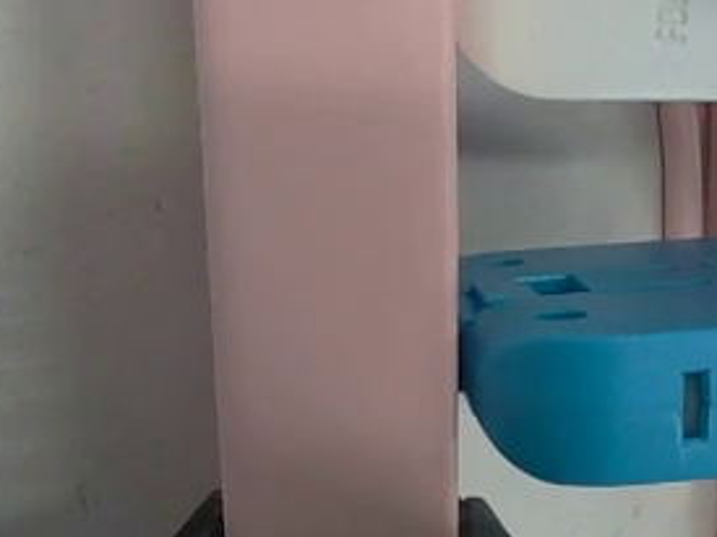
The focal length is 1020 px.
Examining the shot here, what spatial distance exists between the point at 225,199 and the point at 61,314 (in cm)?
5.0

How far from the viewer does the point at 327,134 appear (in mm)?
105

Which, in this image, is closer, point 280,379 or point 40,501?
point 280,379

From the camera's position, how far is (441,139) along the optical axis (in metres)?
0.106

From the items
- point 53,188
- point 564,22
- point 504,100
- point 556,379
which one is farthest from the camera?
point 504,100

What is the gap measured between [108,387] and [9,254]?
0.078 feet

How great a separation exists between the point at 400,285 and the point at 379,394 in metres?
0.012

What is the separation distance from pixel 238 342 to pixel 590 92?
0.054m

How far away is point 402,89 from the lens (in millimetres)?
105

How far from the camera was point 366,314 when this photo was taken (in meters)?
0.107

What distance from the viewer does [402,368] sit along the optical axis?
0.108 meters

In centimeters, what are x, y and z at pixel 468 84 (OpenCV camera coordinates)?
(1.9, -3.2, 17.9)

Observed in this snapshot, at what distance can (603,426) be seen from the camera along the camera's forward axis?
0.100 metres

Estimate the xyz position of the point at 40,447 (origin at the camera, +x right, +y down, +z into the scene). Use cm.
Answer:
(-4.5, 2.5, 14.5)

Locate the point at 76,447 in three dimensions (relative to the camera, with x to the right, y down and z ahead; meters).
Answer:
(-0.041, 0.026, 0.148)

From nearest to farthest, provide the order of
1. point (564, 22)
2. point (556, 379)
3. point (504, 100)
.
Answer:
point (556, 379) → point (564, 22) → point (504, 100)

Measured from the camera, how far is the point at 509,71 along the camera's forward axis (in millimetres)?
124

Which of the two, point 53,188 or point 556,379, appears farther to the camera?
point 53,188

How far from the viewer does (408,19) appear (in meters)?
0.104

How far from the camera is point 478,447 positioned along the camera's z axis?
0.617ft

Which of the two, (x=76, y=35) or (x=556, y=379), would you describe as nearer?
(x=556, y=379)

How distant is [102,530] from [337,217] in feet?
0.238

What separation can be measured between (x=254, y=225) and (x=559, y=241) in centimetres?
10.0
